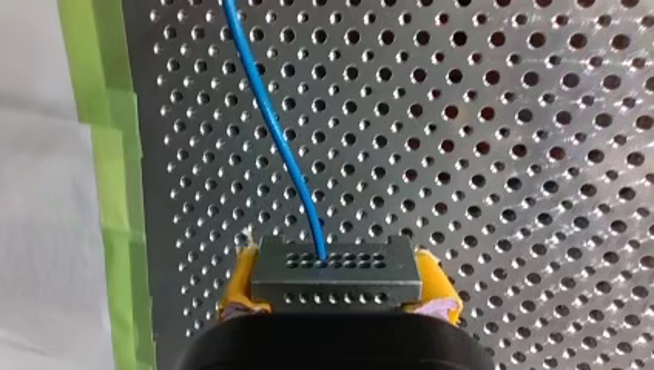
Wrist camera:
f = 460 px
Operator: Say the depth of the spot at x=417, y=114. Use centimeters. Roughly is fine. Tell me briefly.
Robot: It's roughly 28 cm from the lens.
Operator: Does the spot at x=370, y=151 appear deeper in the image than the dark connector located at x=337, y=273?
Robot: yes
Operator: How much distance separates the camera from the spot at x=511, y=215, in centimeters? Roughly is fine. Tell me briefly.
Robot: Estimated at 29 cm.
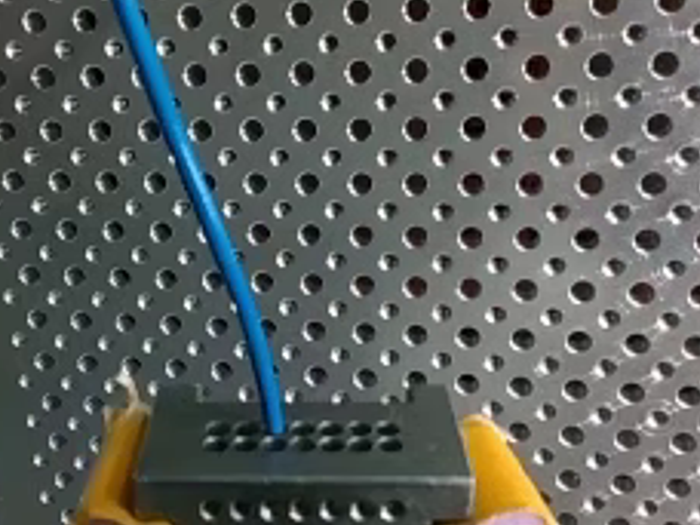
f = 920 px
Operator: Say the depth of the perforated table located at x=630, y=148. Use centimeters. Roughly is fine. Tell me briefly.
Robot: It's roughly 32 cm from the lens.
Operator: How much distance separates the camera from the spot at x=219, y=305, in centimeters? Roughly is fine. Tell me briefly.
Robot: Estimated at 37 cm.
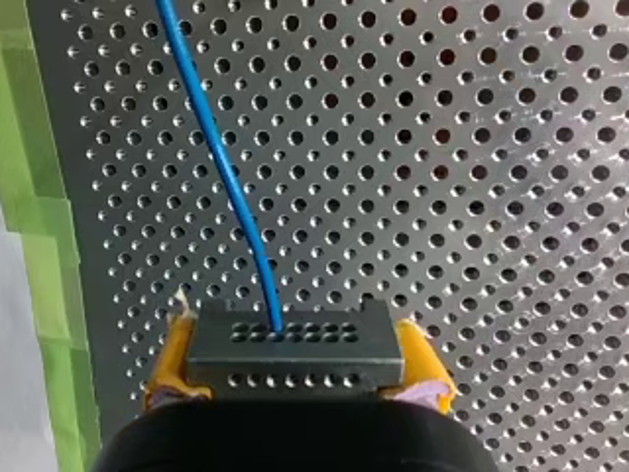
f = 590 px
Operator: Say the depth of the spot at x=567, y=311. Use centimeters. Roughly is fine. Tell me briefly.
Robot: It's roughly 35 cm from the lens.
Operator: How much distance separates the camera from the spot at x=16, y=309, in centimeters? Roughly is fine. Tell me briefly.
Robot: Estimated at 42 cm.
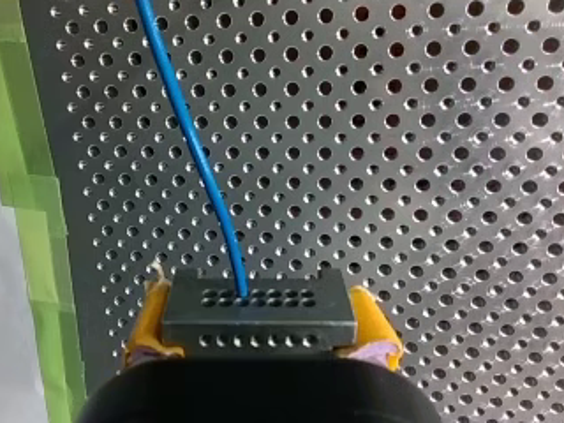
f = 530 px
Operator: Say the depth of the worktop located at x=446, y=177. Use centimeters. Roughly is fine. Tell me briefly.
Robot: It's roughly 33 cm from the lens.
Operator: How much distance separates the camera from the spot at x=561, y=235, in centimeters? Roughly is fine. Tell me briefly.
Robot: Estimated at 33 cm.
